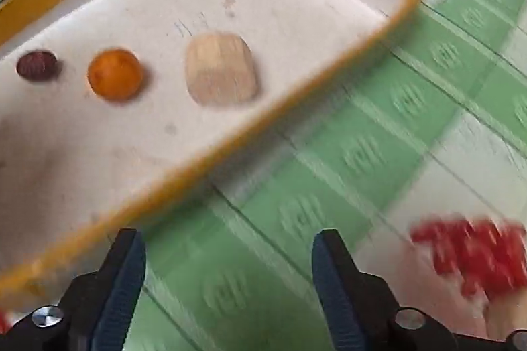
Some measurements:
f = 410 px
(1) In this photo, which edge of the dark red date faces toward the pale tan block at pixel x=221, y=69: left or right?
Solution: right
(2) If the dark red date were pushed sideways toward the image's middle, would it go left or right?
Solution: right
